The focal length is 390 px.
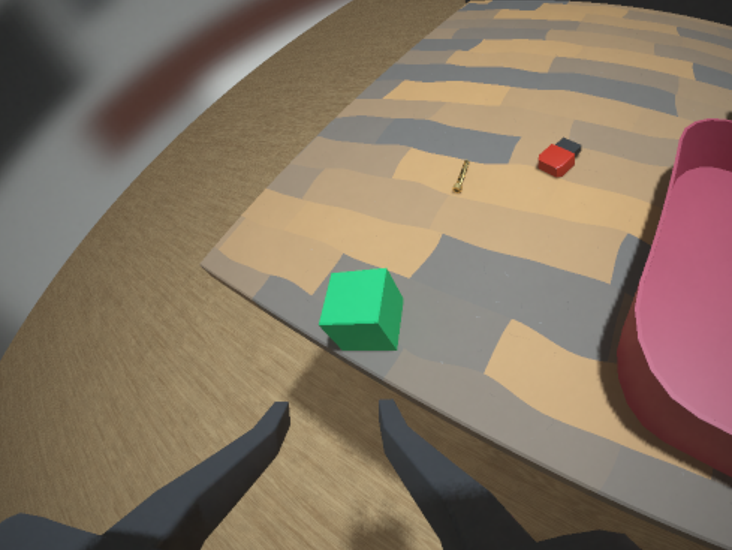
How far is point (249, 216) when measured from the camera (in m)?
0.482

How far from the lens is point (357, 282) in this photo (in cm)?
28.8

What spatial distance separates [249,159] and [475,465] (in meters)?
2.452

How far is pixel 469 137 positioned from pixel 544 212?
145mm

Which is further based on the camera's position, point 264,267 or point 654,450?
point 264,267

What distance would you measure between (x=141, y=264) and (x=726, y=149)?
2914 mm

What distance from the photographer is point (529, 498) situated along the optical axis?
0.904m

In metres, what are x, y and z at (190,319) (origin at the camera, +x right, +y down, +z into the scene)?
(-0.903, 0.230, 1.871)

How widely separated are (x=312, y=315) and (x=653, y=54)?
0.586m

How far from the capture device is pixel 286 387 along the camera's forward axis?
1425mm

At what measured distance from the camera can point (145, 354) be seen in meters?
1.859

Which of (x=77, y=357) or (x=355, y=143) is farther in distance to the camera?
(x=77, y=357)

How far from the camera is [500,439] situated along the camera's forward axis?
0.744 ft

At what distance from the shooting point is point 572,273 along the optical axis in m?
0.274

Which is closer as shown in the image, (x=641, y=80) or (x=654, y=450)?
(x=654, y=450)

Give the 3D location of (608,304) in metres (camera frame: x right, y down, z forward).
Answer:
(0.177, 0.021, 0.248)

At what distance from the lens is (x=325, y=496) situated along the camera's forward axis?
1.118 m
